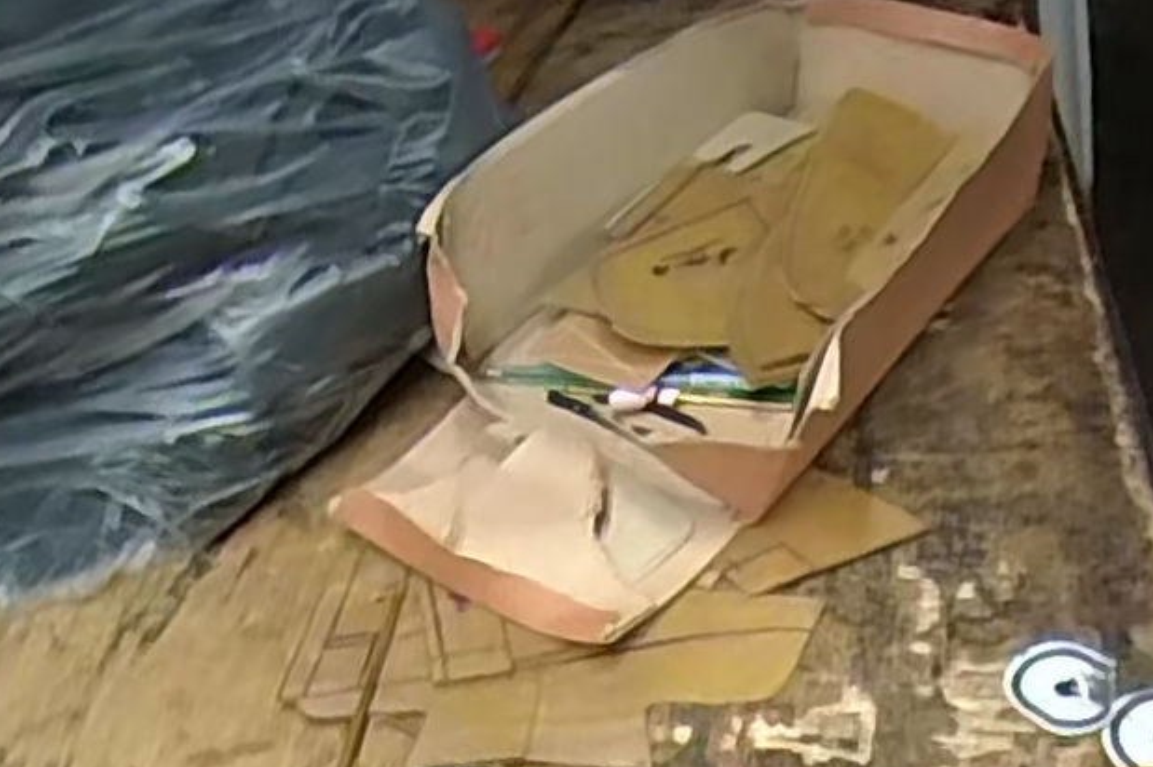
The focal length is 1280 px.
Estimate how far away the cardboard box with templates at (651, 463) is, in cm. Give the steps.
Opposite edges: (924, 5), (434, 583)
True span ≈ 33.4 cm
Span in pixels = sqrt((924 - 434)^2 + (583 - 5)^2) = 758 px
Depth = focal length * true span / span in pixels = 1280 * 33.4 / 758 = 56.4 cm
